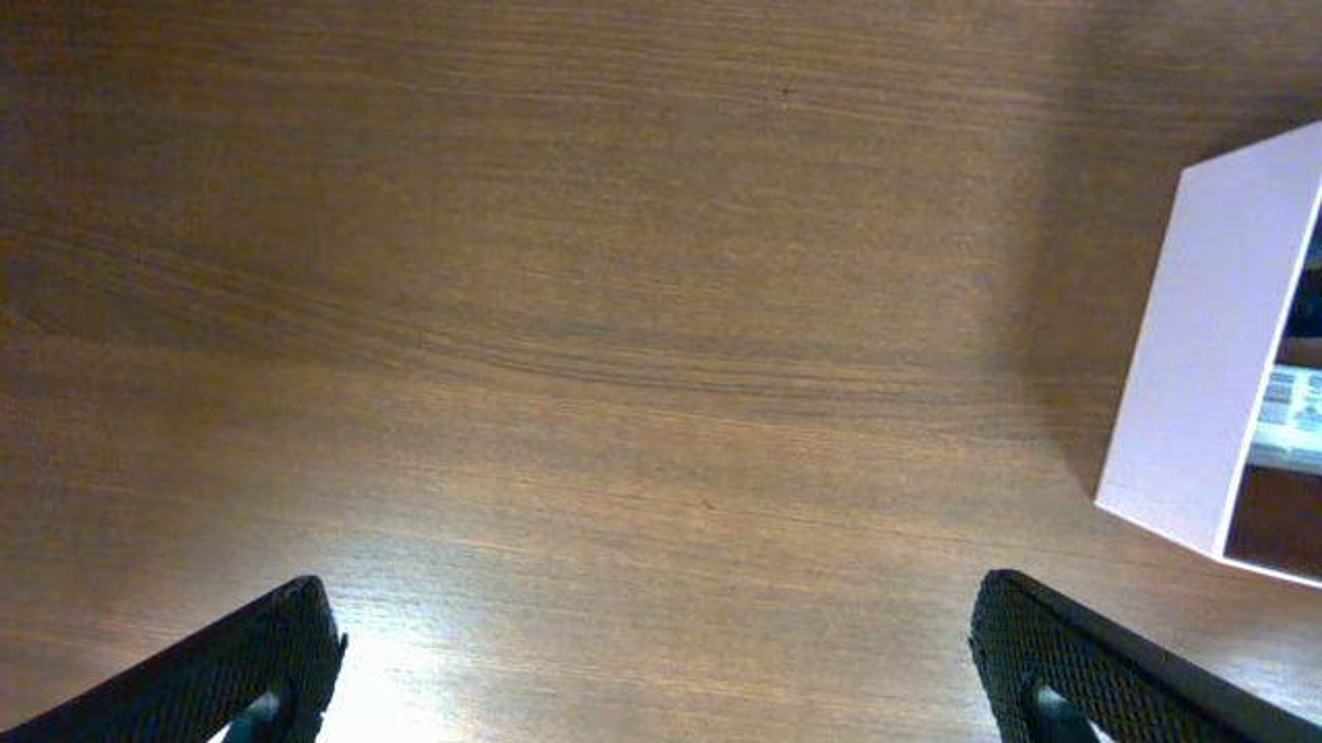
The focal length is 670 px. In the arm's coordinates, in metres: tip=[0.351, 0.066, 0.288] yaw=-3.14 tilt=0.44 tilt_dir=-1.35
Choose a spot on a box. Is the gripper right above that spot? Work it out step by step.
Box: at (1228, 506)
Going straight down, the gripper lands at: (714, 416)
Gap right in the image ≈ 0.220 m
Gap up in the image ≈ -0.026 m
Image right, in the arm's axes = (cos(yaw), sin(yaw)) = (cos(-3.14), sin(-3.14)) = (-1.000, -0.002)
Image up, in the arm's axes = (-sin(yaw), cos(yaw)) = (0.002, -1.000)
Move = gap right · image right + gap up · image up = 0.220 · (-1.000, -0.002) + (-0.026) · (0.002, -1.000) = (-0.220, 0.026) m
Goal = tip + move = (0.351, 0.066) + (-0.220, 0.026) = (0.131, 0.092) m
Distance to move = √((-0.220)² + 0.026²) = 0.222 m
Lined up (within 0.02 m)? 0.222 ≥ 0.02, so no
